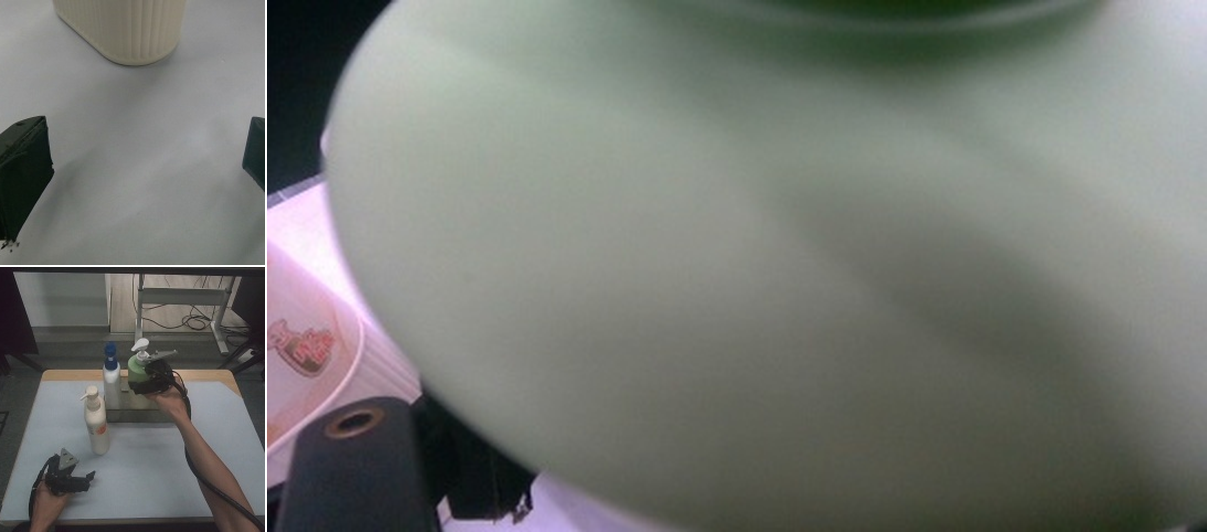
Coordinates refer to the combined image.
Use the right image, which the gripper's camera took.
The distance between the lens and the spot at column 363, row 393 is 6 inches.
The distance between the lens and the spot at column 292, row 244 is 13 inches.
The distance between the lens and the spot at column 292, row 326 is 5 inches.
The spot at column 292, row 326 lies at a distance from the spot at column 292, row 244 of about 10 inches.
